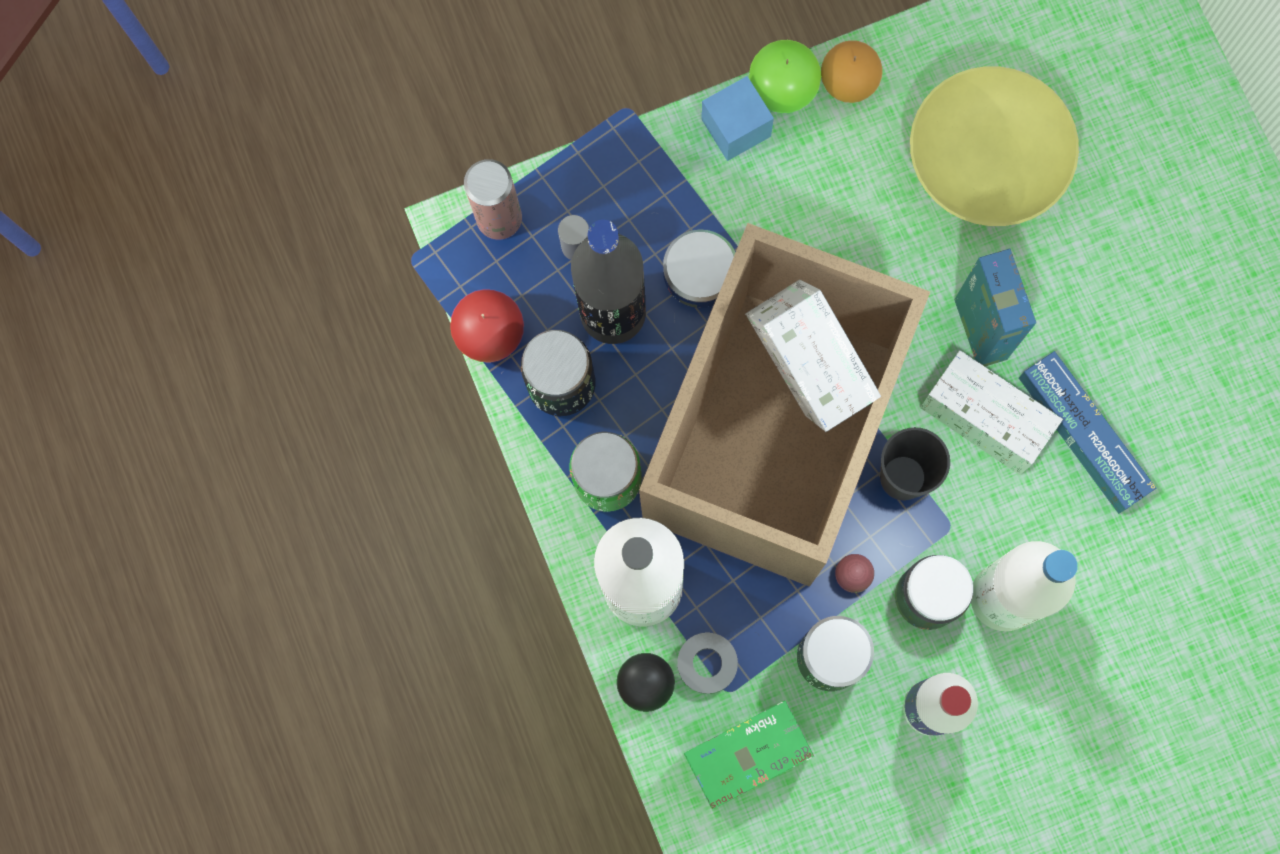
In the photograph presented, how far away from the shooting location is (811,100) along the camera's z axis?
207.5cm

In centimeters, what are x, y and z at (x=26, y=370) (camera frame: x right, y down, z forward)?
(-101.9, -9.4, 298.8)

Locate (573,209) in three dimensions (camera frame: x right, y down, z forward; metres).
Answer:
(-0.077, -0.253, 2.090)

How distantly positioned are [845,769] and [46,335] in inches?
66.14

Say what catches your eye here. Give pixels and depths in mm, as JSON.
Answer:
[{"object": "jar", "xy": [606, 471], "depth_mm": 1933}, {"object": "box", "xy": [748, 755], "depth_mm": 1894}]

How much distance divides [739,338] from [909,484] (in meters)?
0.254

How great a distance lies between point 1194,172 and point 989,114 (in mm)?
246

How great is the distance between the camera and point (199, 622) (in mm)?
2902

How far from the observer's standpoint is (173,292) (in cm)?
300.9

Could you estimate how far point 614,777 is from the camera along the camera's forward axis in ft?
9.326

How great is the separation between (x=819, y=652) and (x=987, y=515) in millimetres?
279

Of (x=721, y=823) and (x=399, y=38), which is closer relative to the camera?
(x=721, y=823)

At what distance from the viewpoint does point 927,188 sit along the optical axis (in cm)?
204.0

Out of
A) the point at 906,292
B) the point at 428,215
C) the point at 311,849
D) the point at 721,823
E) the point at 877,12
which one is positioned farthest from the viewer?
the point at 877,12

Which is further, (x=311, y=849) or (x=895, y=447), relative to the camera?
(x=311, y=849)

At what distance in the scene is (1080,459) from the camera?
201.5 cm

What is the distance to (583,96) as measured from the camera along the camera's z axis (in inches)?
120.54

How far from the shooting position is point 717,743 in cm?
189.7
